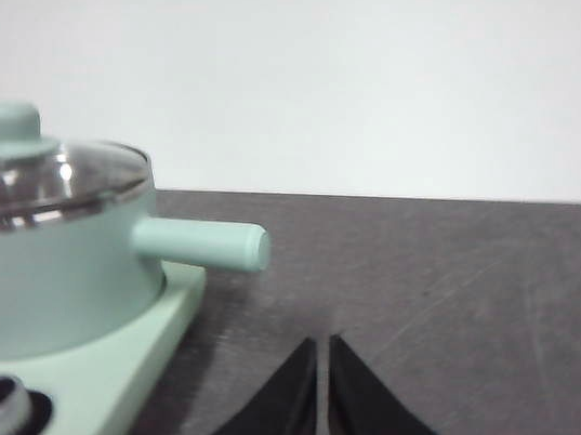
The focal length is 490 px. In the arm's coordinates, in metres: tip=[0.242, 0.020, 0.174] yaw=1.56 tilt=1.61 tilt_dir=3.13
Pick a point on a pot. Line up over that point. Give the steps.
Pot: pixel (67, 248)
Going straight down, the gripper lands: below the image
Error right in the image ≈ -0.144 m
Error up in the image ≈ 0.154 m
Image right, in the arm's axes = (cos(yaw), sin(yaw)) = (cos(1.56), sin(1.56)) = (0.011, 1.000)
Image up, in the arm's axes = (-sin(yaw), cos(yaw)) = (-1.000, 0.011)
Move = error right · image right + error up · image up = -0.144 · (0.011, 1.000) + 0.154 · (-1.000, 0.011) = (-0.156, -0.142) m
Target = tip + move = (0.242, 0.020) + (-0.156, -0.142) = (0.086, -0.122) m
Length of the move = √((-0.156)² + (-0.142)²) = 0.211 m
Lined up before the move (within 0.02 m)? 0.211 ≥ 0.02, so no
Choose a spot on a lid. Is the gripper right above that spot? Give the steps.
Lid: pixel (28, 179)
Going straight down, the gripper lands: below the image
Error right in the image ≈ -0.169 m
Error up in the image ≈ 0.176 m
Image right, in the arm's axes = (cos(yaw), sin(yaw)) = (cos(1.56), sin(1.56)) = (0.011, 1.000)
Image up, in the arm's axes = (-sin(yaw), cos(yaw)) = (-1.000, 0.011)
Move = error right · image right + error up · image up = -0.169 · (0.011, 1.000) + 0.176 · (-1.000, 0.011) = (-0.178, -0.167) m
Target = tip + move = (0.242, 0.020) + (-0.178, -0.167) = (0.064, -0.147) m
Length of the move = √((-0.178)² + (-0.167)²) = 0.244 m
Lined up (within 0.02 m)? 0.244 ≥ 0.02, so no
